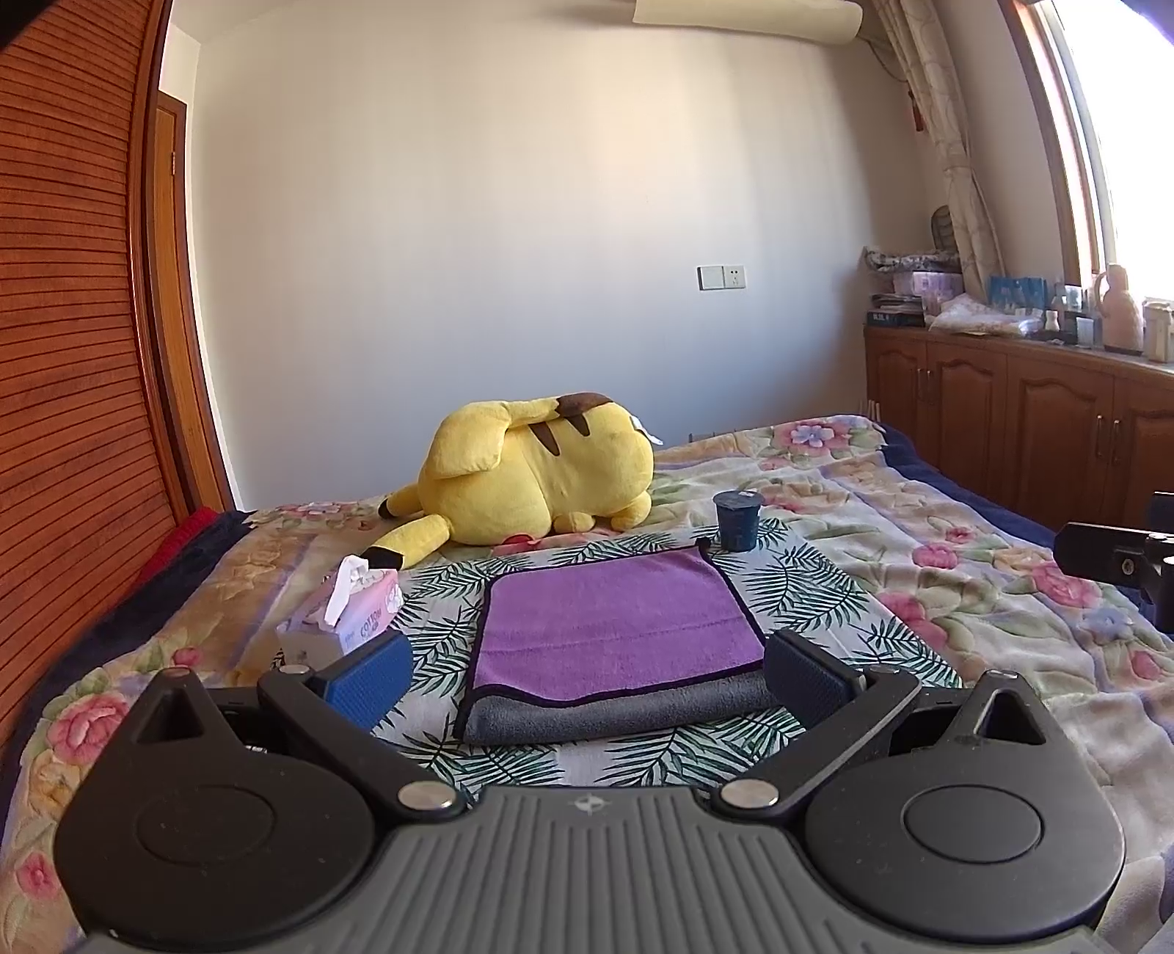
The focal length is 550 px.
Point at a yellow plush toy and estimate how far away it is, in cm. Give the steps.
Position in the image: (536, 470)
Opposite edges: (497, 400), (519, 537)
Size in the image = √((519 - 497)² + (537 - 400)²) = 139 px
Actual size ≈ 21.8 cm
Distance from the camera = focal length × actual size / size in the image = 550 × 21.8 / 139 = 86.3 cm
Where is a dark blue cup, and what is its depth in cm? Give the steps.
Position in the image: (738, 520)
Opposite edges: (738, 489), (738, 552)
Size in the image = 552 - 489 = 63 px
Actual size ≈ 8.1 cm
Distance from the camera = focal length × actual size / size in the image = 550 × 8.1 / 63 = 70.7 cm
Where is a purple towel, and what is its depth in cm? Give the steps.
Position in the image: (613, 624)
Opposite edges: (466, 672), (756, 622)
Size in the image = √((756 - 466)² + (672 - 622)²) = 294 px
Actual size ≈ 28.8 cm
Distance from the camera = focal length × actual size / size in the image = 550 × 28.8 / 294 = 53.9 cm
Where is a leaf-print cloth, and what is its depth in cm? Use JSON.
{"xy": [800, 588], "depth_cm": 58.3}
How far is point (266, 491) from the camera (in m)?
1.80
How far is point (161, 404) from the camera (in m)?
0.77
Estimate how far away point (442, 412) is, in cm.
178.1
